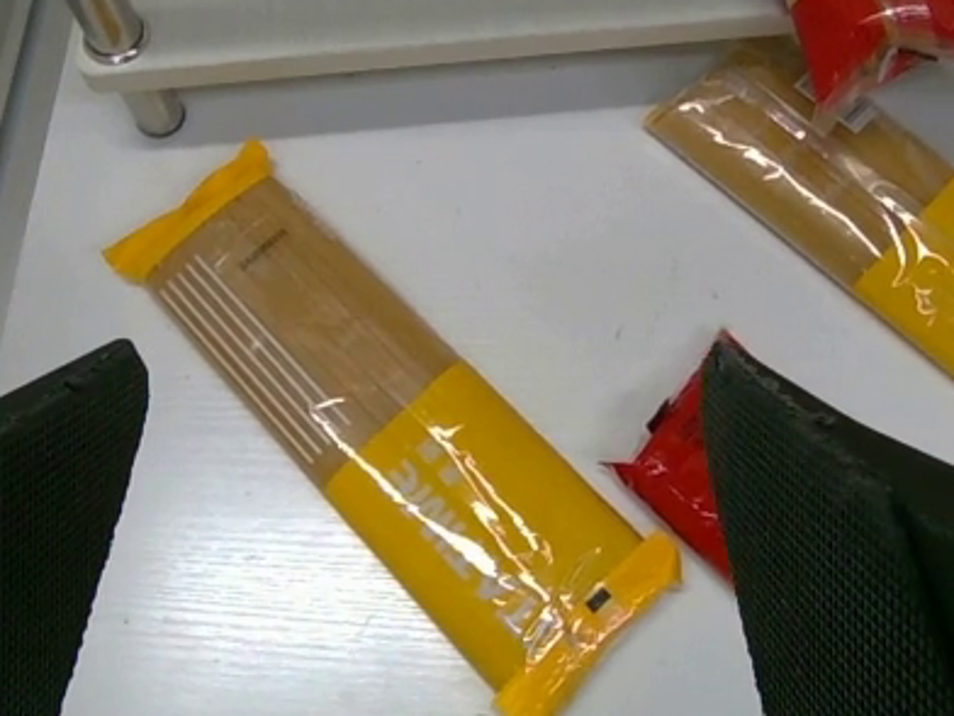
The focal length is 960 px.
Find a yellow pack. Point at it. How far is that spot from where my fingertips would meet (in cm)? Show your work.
Where the fingertips would meet: at (416, 355), depth ~ 14.9 cm
Yellow pack: at (512, 554), depth ~ 37.8 cm
Forward = object depth - fingertip depth = 37.8 - 14.9 = 22.9 cm
Right of the fingertips ~ 2.9 cm
Down from the fingertips ~ 10.5 cm
Total distance = sqrt(forward**2 + right**2 + down**2) = sqrt(22.9**2 + 2.9**2 + 10.5**2) = 25.4 cm
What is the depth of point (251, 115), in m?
0.494
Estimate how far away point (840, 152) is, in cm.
44.9
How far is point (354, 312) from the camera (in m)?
0.423
